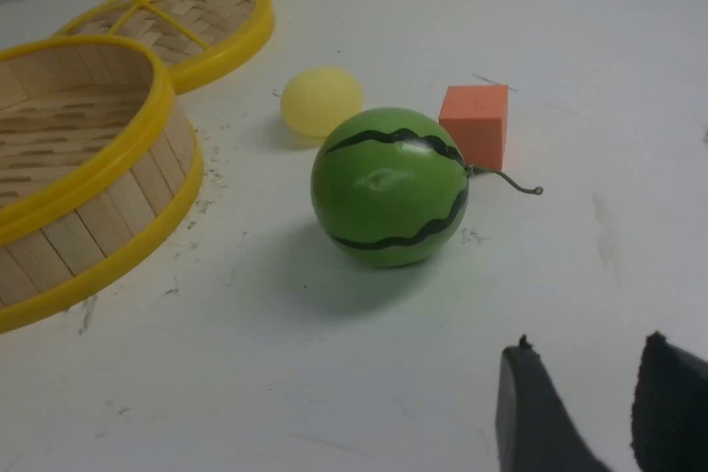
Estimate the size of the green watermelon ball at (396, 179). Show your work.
Physical size ~ 7.1 cm
Endpoints: (332, 239), (447, 133)
Size in pixels = sqrt((447 - 332)**2 + (239 - 133)**2) = 156 px
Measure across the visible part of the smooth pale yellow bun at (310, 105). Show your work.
Physical size ~ 5.4 cm
Endpoints: (287, 123), (352, 75)
Size in pixels = sqrt((352 - 287)**2 + (123 - 75)**2) = 81 px
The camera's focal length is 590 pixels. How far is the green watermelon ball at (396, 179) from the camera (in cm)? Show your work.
Depth = focal length * physical size / size in pixels = 590 * 7.1 / 156 = 26.9 cm
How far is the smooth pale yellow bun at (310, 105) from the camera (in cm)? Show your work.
Depth = focal length * physical size / size in pixels = 590 * 5.4 / 81 = 39.3 cm
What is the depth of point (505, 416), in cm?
9.4
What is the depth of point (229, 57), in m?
0.487
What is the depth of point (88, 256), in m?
0.319
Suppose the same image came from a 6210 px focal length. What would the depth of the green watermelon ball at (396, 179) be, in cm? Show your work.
Depth = focal length * physical size / size in pixels = 6210 * 7.1 / 156 = 282.6 cm
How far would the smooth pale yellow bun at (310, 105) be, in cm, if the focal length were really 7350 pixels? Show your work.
Depth = focal length * physical size / size in pixels = 7350 * 5.4 / 81 = 490.0 cm
